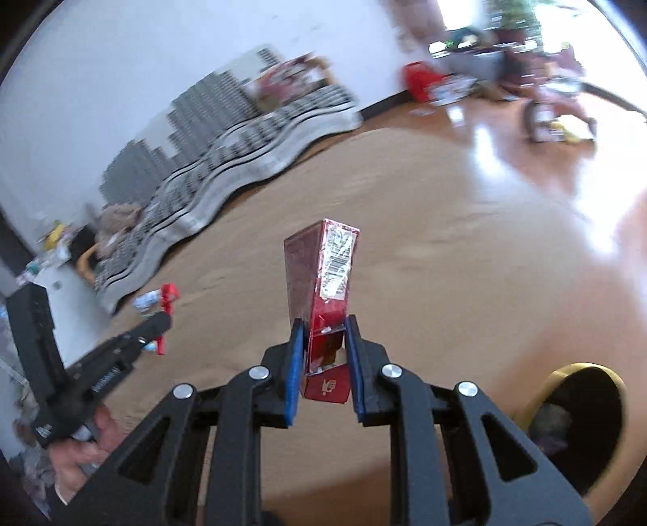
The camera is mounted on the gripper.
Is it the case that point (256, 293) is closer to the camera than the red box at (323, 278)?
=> No.
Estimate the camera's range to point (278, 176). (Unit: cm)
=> 100.9 cm.
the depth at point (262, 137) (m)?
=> 0.916 m.
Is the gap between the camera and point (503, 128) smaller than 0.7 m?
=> No.
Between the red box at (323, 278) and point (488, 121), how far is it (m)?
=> 1.676 m.
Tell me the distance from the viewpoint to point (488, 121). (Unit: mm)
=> 1099 mm.
